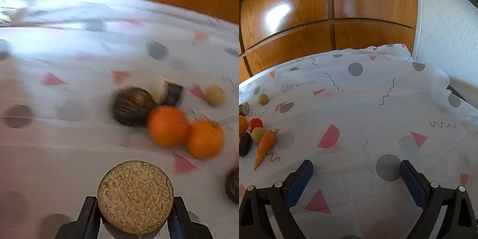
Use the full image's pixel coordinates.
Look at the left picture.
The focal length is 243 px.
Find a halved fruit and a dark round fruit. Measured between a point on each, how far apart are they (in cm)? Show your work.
Halved fruit: at (135, 201), depth: about 10.3 cm
Dark round fruit: at (131, 105), depth: about 23.1 cm
Gap in the image plane: about 5.9 cm
Depth gap = 23.1 - 10.3 = 12.8 cm
Total distance = sqrt(gap in the image plane^2 + depth gap^2) = sqrt(5.9^2 + 12.8^2) = 14.1 cm
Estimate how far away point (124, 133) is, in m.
0.235
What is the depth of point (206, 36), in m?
0.340
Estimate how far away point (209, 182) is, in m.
0.221
